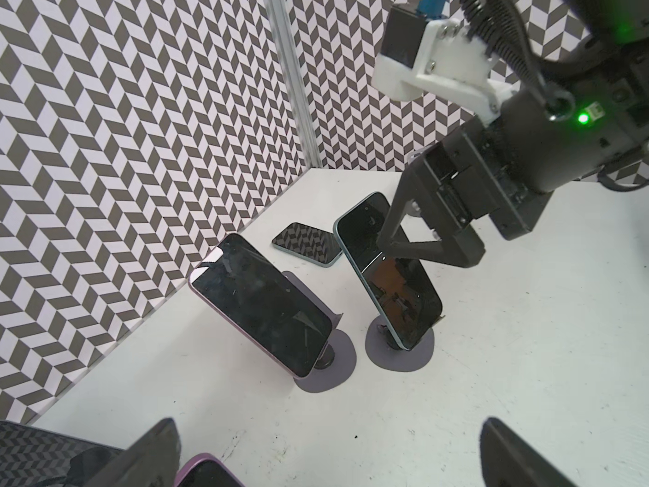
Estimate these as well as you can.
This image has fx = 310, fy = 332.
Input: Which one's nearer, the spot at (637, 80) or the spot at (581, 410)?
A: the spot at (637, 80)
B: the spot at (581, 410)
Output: A
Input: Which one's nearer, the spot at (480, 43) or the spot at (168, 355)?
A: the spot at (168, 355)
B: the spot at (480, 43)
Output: B
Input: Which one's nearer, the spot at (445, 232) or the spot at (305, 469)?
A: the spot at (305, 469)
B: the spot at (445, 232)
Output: B
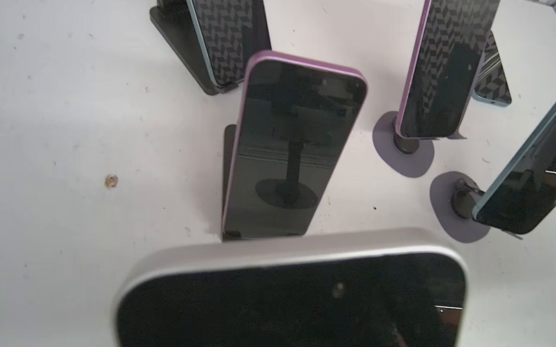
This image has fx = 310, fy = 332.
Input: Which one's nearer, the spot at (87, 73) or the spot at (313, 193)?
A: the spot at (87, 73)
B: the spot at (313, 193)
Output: B
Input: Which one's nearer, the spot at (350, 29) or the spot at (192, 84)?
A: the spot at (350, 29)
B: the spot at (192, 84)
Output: B
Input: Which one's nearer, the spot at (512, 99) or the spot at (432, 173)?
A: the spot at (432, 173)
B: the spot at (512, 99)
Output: A
